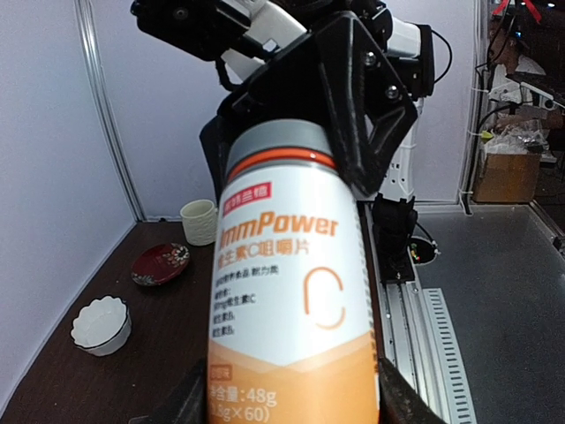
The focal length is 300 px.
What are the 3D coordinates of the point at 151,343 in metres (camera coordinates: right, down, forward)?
(-0.262, 0.229, 0.488)

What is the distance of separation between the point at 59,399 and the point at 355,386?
0.608 meters

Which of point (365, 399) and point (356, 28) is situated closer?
point (365, 399)

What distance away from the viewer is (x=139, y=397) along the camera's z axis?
39.0cm

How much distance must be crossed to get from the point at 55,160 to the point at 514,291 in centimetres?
109.2

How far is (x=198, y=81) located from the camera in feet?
2.241

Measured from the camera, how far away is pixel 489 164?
679 millimetres

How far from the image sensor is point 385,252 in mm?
615

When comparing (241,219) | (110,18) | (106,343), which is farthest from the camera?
(110,18)

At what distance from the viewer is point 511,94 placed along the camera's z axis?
559 millimetres

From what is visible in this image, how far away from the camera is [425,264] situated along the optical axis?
589 millimetres

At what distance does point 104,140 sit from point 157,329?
1.965 ft

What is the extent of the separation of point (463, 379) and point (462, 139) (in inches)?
23.00

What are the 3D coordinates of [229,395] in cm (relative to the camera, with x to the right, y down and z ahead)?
(-1.5, 4.3, 6.3)

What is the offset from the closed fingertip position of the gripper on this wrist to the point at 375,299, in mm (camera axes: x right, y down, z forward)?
(159, 93, 439)

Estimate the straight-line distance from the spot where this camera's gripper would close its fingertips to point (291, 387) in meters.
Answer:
0.036

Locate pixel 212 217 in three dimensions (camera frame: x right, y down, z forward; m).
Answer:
(-0.193, -0.009, 0.718)

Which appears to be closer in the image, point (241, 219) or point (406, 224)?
point (241, 219)

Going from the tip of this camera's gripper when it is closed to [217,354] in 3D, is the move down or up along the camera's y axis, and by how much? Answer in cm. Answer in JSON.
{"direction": "up", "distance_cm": 1.8}

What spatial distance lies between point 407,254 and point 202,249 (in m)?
0.488

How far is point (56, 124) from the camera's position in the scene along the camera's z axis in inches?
22.42

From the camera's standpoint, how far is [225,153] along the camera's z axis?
0.496ft

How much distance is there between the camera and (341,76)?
10.5 cm

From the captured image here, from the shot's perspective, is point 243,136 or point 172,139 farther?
point 172,139

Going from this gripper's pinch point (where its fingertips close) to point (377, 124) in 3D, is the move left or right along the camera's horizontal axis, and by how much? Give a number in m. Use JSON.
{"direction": "right", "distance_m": 0.040}

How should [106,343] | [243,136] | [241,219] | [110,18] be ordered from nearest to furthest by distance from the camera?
[241,219] → [243,136] → [106,343] → [110,18]

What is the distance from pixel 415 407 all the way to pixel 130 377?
0.528 meters
